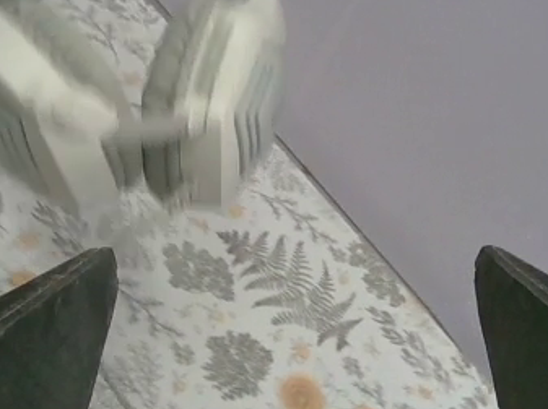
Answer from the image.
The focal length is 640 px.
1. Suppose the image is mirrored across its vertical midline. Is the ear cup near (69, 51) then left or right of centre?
right
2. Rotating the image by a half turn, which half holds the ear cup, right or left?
right
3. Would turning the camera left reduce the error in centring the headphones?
yes
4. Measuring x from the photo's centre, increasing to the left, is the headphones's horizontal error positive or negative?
positive
